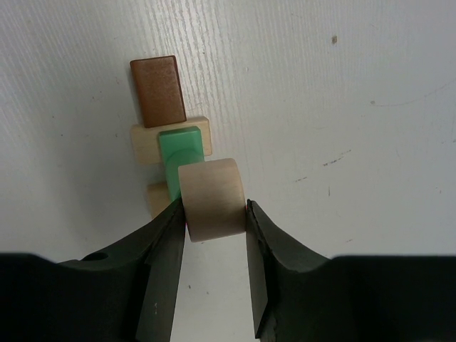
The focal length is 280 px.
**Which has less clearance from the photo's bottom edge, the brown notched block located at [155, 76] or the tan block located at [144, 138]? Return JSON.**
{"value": "the tan block"}

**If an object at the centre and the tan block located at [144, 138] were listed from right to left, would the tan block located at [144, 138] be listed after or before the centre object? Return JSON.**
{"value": "after"}

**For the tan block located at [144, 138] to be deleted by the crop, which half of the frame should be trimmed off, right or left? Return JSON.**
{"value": "left"}

